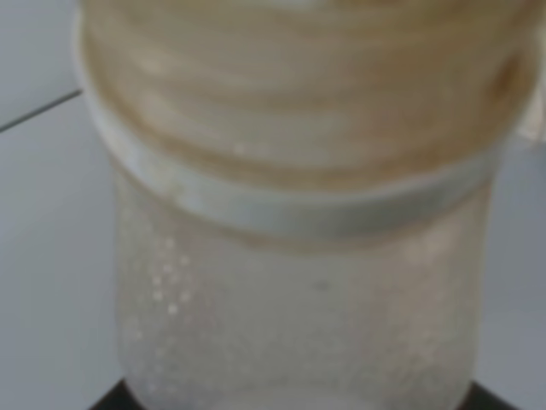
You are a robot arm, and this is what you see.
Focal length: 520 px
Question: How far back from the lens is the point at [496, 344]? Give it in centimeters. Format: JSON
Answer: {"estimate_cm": 44.6}

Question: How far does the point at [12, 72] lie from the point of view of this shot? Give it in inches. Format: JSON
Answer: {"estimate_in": 18.9}

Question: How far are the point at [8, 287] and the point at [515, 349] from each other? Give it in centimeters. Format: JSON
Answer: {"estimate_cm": 41.7}

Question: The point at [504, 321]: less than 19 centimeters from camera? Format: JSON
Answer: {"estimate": false}

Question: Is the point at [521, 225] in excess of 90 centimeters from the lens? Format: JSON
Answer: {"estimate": false}

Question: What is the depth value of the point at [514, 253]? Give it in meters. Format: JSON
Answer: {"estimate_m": 0.458}

